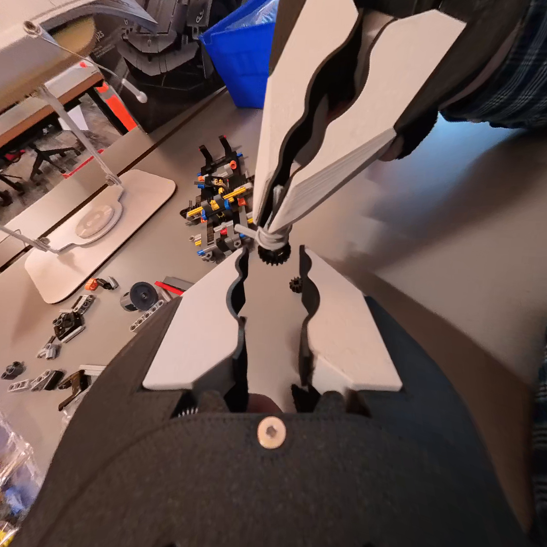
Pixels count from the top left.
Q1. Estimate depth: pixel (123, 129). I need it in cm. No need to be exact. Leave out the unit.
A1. 164

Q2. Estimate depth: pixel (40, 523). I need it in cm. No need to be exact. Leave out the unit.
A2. 4

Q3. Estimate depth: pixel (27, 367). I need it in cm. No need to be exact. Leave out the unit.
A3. 24

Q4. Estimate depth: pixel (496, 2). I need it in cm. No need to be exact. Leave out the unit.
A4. 8

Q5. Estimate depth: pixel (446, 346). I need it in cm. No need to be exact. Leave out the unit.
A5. 14

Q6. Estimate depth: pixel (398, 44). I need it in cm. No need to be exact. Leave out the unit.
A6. 9

